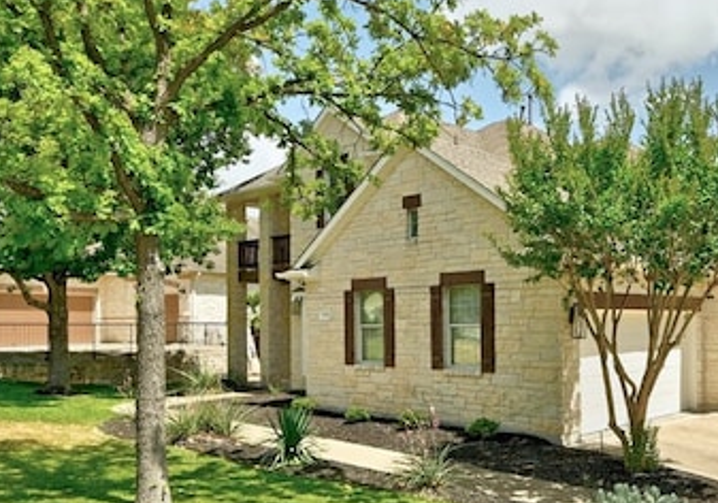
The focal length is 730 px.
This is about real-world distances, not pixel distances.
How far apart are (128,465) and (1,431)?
4702 mm

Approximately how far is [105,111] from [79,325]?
31845 millimetres

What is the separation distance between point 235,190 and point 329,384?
9.54 metres

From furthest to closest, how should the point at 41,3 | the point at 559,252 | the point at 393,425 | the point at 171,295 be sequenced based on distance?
the point at 171,295 → the point at 393,425 → the point at 559,252 → the point at 41,3

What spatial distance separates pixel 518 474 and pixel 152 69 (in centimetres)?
790

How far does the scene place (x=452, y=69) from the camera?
33.7 ft

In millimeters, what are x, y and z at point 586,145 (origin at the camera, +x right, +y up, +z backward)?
(3168, 1464, -9823)

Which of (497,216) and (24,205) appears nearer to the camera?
(24,205)

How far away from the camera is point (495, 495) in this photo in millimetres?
9560

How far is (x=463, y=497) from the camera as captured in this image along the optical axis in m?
9.49

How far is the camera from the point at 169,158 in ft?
28.2

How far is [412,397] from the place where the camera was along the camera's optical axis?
52.6ft

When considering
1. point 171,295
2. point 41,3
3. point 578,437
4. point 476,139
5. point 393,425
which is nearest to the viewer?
point 41,3

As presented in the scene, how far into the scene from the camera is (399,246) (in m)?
16.6

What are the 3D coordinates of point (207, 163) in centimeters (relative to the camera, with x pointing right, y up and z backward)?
(-384, 228, -2007)

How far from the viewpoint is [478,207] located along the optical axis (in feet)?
48.2

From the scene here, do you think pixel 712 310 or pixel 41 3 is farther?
pixel 712 310

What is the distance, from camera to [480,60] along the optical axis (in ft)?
32.9

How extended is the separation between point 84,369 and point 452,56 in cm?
2030

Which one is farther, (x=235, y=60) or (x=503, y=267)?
(x=503, y=267)

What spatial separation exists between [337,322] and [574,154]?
374 inches

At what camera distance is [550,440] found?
513 inches

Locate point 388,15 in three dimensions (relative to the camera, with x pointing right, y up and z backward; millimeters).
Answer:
(440, 3115, -9908)
